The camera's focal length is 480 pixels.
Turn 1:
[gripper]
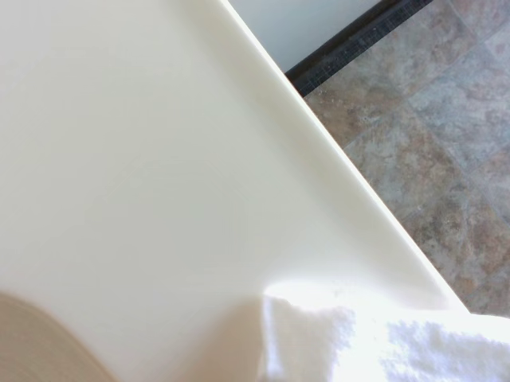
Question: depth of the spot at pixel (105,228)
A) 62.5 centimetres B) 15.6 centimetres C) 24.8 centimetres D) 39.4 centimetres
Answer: B)

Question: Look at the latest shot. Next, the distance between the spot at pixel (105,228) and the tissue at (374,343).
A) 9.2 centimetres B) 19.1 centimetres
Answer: A)

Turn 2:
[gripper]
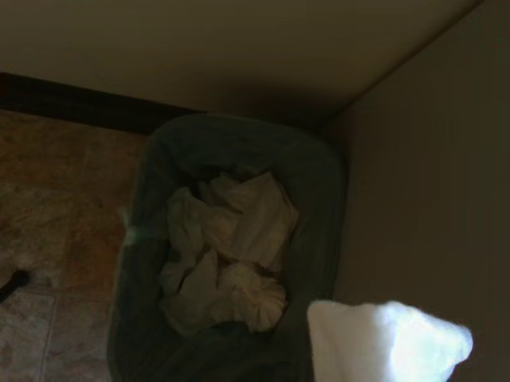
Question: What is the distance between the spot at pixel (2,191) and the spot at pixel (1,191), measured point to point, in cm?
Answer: 0.3 centimetres

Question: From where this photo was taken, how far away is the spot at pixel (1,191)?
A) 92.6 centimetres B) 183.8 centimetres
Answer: A)

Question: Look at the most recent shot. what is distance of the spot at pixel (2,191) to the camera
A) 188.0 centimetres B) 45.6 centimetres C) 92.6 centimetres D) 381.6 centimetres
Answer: C)

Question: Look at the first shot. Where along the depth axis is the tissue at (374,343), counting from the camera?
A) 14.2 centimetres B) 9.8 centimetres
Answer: A)

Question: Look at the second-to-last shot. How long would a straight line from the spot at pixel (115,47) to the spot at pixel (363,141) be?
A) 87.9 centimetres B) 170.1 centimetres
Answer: A)

